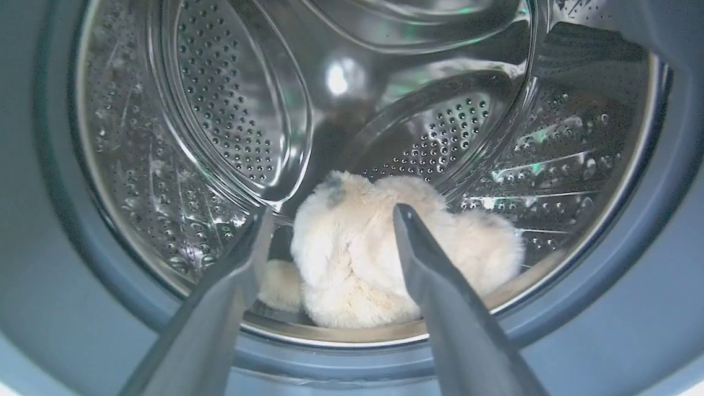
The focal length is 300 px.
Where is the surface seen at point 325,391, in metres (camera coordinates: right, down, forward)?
(-0.020, 0.138, 0.213)

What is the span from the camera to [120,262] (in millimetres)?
163

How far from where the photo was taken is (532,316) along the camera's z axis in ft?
0.692

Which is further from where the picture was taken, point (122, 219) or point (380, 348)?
point (380, 348)

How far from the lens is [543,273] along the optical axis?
0.734ft

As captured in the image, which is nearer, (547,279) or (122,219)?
(122,219)

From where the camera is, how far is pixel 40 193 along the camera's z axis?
11.7cm

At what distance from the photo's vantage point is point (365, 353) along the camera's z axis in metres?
0.241

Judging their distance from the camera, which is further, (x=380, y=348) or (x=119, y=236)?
(x=380, y=348)

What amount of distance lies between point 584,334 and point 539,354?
3.1 cm

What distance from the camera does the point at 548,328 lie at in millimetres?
202

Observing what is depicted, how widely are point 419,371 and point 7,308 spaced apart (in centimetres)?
23.3

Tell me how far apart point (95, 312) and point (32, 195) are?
2.37 inches

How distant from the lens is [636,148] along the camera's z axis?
0.188 meters

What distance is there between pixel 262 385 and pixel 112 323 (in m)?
0.104

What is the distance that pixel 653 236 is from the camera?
0.162m

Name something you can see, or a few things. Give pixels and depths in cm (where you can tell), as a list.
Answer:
- drum (228, 122)
- grey door seal (10, 165): 9.8 cm

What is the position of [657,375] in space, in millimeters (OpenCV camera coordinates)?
(151, 87, 144)
